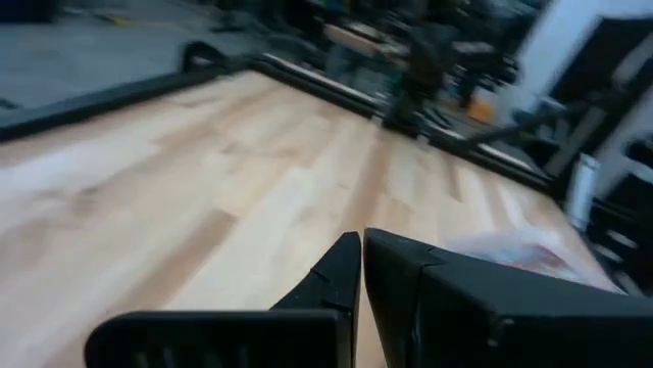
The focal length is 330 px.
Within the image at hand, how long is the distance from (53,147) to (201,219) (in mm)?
178

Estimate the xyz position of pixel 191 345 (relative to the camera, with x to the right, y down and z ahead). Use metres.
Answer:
(-0.016, 0.018, 0.038)

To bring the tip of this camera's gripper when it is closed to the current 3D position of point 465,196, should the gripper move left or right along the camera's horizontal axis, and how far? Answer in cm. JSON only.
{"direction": "right", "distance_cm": 23.9}

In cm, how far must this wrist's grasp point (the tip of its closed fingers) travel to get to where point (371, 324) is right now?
20.7

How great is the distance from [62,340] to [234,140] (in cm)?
34.7

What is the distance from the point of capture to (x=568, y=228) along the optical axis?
62.8 cm

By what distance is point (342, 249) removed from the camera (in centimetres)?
9.0

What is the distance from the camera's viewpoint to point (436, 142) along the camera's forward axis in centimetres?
75.2

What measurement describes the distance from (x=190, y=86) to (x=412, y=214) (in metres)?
0.45

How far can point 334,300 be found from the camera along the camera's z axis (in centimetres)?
6.3

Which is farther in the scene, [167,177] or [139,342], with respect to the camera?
[167,177]

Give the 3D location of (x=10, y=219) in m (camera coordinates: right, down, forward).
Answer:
(-0.248, 0.025, 0.255)

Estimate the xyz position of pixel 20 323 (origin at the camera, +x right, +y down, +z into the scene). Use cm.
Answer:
(-18.6, 8.2, 19.7)

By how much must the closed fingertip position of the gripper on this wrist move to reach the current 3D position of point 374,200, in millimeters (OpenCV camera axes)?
(57, 1, 375)

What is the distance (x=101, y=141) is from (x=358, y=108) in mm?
510

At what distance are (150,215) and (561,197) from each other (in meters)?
0.79

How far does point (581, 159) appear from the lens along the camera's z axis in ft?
2.29

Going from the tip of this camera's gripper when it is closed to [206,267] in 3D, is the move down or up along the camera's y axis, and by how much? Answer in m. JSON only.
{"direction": "down", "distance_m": 0.049}

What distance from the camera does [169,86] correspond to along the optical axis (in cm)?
53.1

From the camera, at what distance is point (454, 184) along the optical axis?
0.64m

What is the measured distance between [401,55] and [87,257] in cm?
53.0

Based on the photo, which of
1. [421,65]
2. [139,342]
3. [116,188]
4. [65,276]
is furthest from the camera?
[421,65]

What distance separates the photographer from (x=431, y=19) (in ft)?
1.86

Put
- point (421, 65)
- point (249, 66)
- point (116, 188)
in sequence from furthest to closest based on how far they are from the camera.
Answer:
point (249, 66), point (421, 65), point (116, 188)

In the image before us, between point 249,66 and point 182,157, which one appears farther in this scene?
point 249,66

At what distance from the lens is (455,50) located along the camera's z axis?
0.55 m

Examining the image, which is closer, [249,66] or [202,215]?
[202,215]
